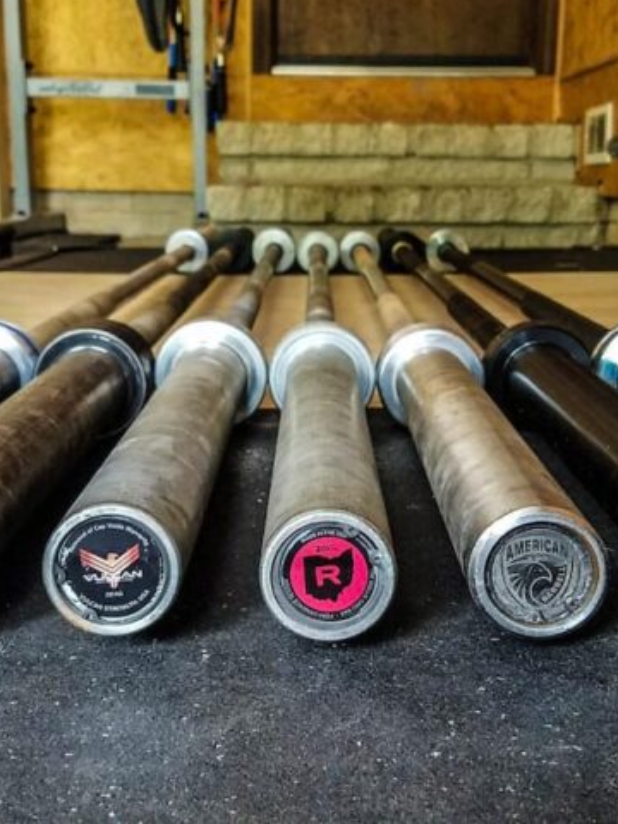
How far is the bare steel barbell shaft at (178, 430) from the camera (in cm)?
67.5
